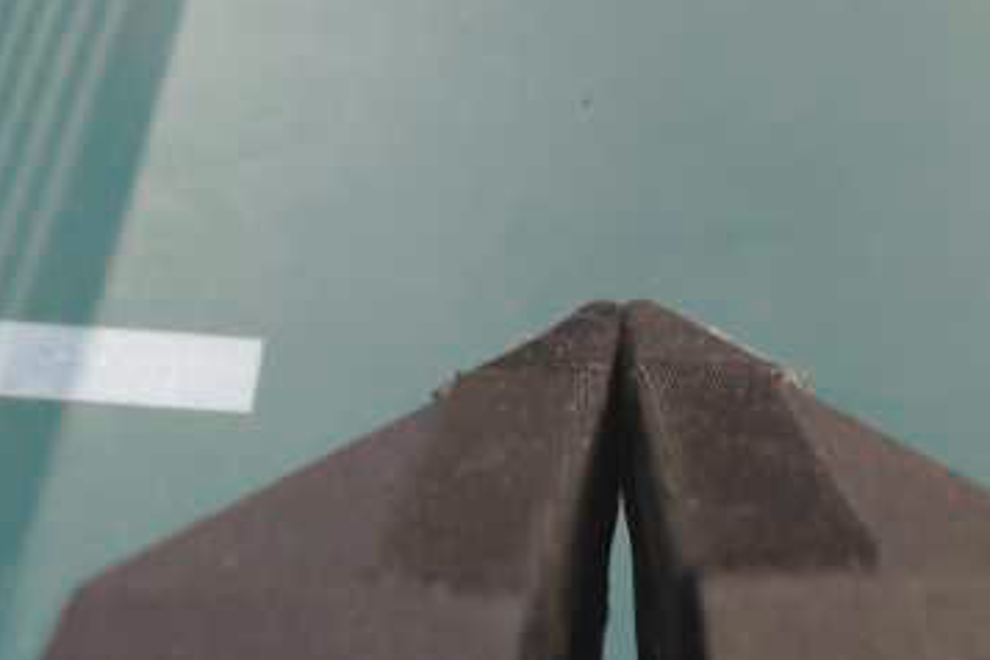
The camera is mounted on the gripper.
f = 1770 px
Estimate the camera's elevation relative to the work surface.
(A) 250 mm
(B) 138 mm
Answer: (A)
